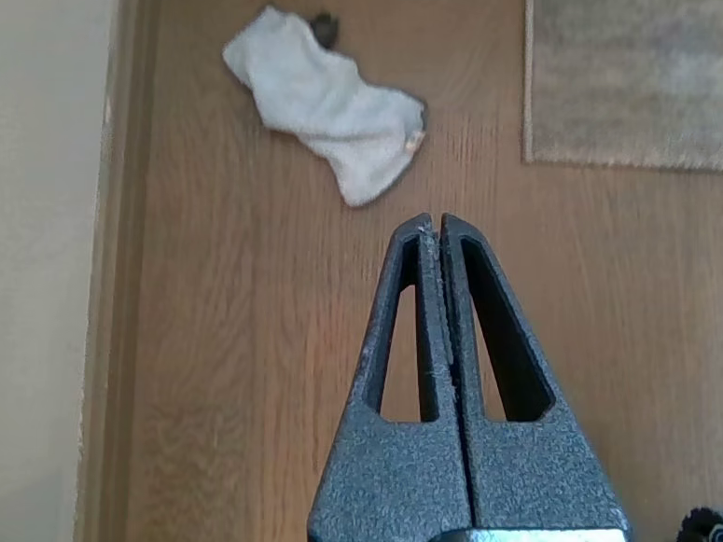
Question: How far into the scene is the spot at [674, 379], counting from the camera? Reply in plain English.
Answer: About 63 cm.

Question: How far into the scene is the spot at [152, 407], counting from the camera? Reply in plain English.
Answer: About 63 cm.

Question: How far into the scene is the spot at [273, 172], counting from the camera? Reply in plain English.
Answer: About 65 cm.

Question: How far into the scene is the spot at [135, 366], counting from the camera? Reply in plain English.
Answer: About 63 cm.

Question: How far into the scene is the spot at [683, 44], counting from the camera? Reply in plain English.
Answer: About 64 cm.

